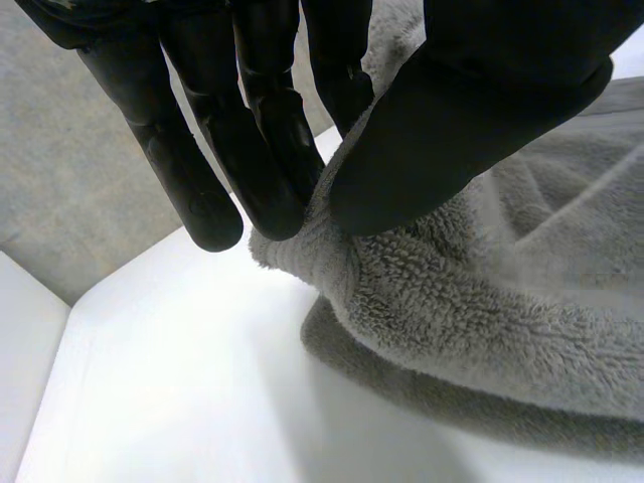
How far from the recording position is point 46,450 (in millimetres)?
393

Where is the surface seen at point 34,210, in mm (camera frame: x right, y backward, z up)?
(-447, -606, 53)

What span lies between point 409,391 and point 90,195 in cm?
59.5

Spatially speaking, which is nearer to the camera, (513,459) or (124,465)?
(513,459)

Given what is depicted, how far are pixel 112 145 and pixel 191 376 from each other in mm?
422

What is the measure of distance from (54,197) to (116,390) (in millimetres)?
362

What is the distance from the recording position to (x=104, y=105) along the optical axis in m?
0.585

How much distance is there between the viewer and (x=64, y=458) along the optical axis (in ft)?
1.213

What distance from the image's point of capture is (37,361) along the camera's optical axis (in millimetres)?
517

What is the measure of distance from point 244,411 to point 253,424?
1.8 centimetres

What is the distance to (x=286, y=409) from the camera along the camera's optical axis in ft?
0.948

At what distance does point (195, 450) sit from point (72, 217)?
492 mm

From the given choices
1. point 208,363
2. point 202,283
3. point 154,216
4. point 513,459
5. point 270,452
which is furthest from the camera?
point 154,216

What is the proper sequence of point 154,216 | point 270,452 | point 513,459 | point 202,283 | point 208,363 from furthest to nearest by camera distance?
point 154,216 → point 202,283 → point 208,363 → point 270,452 → point 513,459

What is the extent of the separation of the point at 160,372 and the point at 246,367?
0.374 feet

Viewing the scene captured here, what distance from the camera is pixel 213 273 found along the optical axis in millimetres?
505

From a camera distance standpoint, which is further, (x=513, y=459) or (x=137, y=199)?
(x=137, y=199)

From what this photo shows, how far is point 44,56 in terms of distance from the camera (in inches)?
21.18

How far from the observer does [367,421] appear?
251 millimetres

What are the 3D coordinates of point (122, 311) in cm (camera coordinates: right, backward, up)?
(-28.0, -54.9, -9.3)

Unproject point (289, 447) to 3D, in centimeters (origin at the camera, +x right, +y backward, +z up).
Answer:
(-2.3, -26.4, -13.6)

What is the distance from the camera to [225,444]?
29.2cm

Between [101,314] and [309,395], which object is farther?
[101,314]
